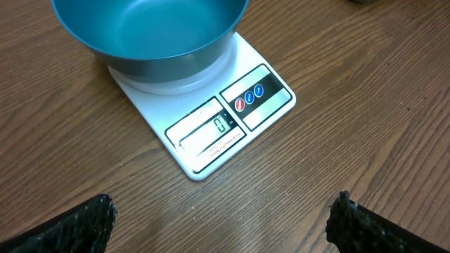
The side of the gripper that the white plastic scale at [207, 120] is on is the left.
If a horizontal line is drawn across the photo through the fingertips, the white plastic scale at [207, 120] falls above it.
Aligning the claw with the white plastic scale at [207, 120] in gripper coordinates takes 1.9 cm left and 2.7 cm down.
